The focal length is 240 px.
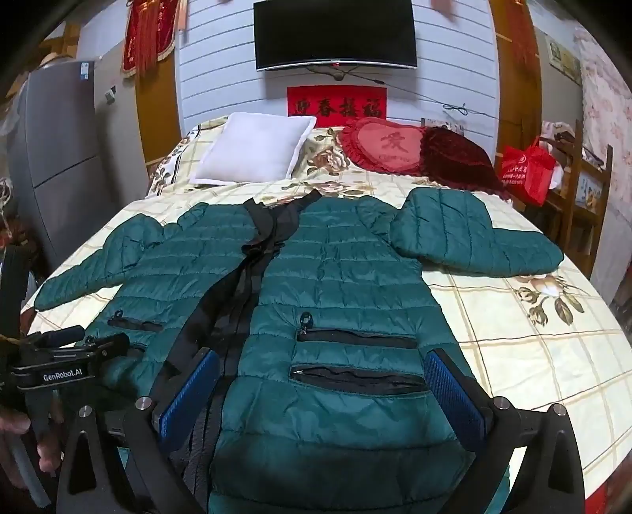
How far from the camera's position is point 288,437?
0.139m

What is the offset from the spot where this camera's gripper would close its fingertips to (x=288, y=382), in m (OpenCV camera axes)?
(-0.024, 0.043, 0.050)

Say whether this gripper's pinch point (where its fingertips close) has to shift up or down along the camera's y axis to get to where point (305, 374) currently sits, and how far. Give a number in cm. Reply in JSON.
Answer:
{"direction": "down", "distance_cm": 3.9}

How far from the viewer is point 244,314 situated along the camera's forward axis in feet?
0.791

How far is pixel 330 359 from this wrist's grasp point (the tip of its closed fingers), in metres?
0.076

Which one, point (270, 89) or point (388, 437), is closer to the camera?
point (388, 437)

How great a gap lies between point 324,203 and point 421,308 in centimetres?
31.3

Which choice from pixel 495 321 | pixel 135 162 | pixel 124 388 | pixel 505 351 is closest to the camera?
pixel 124 388

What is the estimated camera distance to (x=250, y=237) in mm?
394

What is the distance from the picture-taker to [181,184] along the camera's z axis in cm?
84.7

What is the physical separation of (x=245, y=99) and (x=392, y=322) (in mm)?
1267

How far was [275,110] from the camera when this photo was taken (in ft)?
3.221

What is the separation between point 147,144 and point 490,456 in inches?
66.84

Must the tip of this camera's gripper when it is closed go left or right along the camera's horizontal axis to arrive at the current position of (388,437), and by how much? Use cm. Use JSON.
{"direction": "right", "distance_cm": 4.7}

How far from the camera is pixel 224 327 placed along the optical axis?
8.94 inches

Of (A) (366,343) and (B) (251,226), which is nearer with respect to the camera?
(A) (366,343)

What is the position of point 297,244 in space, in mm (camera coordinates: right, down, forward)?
(-32, -54, 362)

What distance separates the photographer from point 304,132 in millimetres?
836

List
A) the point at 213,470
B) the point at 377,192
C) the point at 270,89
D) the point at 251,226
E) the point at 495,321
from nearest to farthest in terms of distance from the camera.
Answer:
the point at 213,470 → the point at 495,321 → the point at 251,226 → the point at 377,192 → the point at 270,89

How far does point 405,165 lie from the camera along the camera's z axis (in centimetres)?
92.9

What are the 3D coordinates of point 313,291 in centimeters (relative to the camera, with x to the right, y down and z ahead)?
(-0.5, 1.3, 27.0)

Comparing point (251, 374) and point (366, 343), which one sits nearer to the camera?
point (251, 374)

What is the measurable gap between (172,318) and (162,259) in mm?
153

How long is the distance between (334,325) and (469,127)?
130.7 centimetres

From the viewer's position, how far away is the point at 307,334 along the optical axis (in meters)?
0.223

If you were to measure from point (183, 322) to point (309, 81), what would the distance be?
3.916ft

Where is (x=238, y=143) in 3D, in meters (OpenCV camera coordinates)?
(-0.301, -0.518, 0.785)
